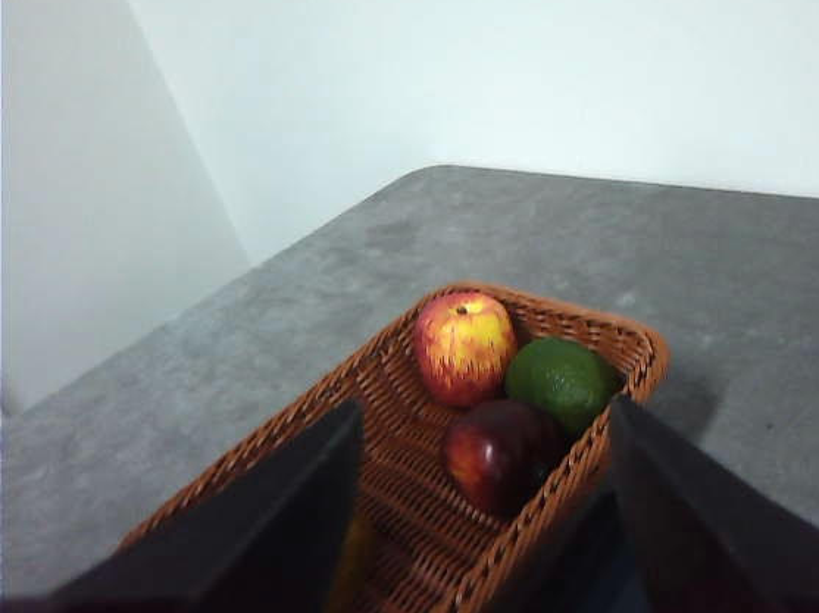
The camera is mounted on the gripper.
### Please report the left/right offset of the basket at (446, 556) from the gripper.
2.0cm to the left

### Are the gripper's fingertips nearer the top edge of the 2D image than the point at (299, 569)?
yes

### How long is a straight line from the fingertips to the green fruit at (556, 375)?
26.5cm

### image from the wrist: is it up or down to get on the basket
down

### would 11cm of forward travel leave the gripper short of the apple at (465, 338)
yes

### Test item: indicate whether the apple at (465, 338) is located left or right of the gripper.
left

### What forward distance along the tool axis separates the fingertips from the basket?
17.1cm

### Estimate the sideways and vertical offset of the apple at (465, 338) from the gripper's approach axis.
1.1cm to the left, 12.7cm down

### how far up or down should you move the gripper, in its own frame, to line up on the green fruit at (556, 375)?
12.9cm down

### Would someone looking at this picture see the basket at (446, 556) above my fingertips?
no

